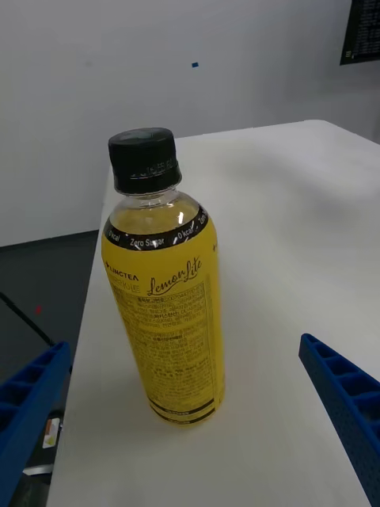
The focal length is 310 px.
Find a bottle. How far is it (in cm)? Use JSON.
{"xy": [160, 259], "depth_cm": 14.3}
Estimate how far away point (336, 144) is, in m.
0.71
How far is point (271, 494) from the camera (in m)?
0.19
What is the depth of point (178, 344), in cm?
17.4
